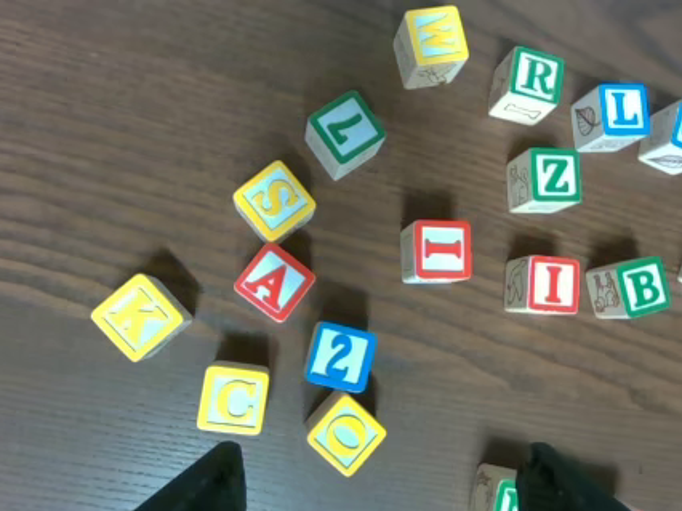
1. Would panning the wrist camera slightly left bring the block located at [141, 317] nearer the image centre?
yes
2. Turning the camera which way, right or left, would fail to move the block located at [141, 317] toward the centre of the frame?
right
